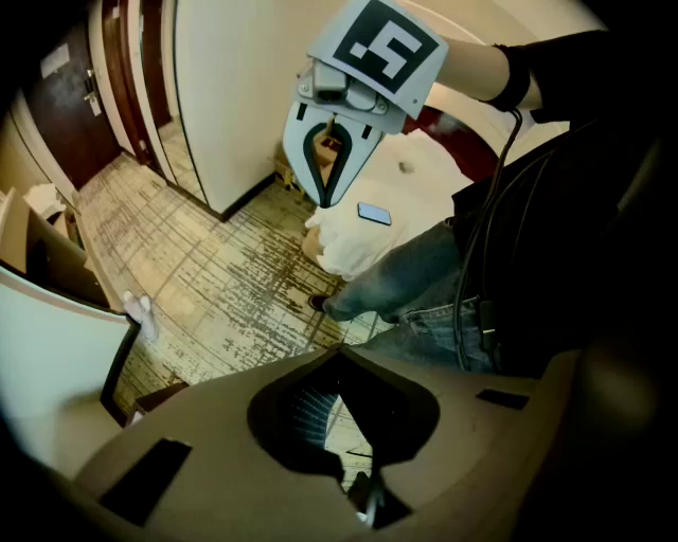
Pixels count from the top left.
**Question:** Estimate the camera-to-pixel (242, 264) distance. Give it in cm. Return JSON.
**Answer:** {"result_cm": 96.8}

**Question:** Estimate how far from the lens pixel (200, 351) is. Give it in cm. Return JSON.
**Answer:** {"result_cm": 71.2}

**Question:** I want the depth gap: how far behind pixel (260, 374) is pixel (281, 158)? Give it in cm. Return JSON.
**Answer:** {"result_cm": 103.0}

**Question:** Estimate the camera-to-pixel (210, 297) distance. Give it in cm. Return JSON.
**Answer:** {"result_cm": 83.9}

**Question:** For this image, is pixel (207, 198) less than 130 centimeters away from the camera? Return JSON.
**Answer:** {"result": true}

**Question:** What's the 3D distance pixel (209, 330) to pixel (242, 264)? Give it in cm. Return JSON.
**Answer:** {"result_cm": 46.3}

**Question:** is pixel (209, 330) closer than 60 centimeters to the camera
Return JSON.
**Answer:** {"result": false}

